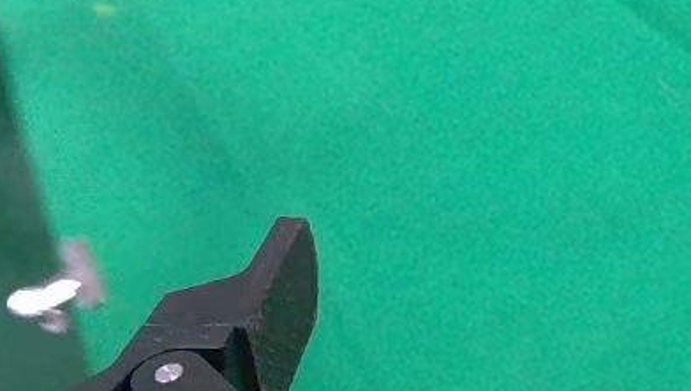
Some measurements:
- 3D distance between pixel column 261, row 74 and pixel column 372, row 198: 18.5 cm
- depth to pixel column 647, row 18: 55.3 cm
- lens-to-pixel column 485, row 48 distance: 60.5 cm
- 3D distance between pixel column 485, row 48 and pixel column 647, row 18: 12.9 cm
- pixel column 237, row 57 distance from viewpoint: 72.8 cm
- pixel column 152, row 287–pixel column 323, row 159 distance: 15.8 cm
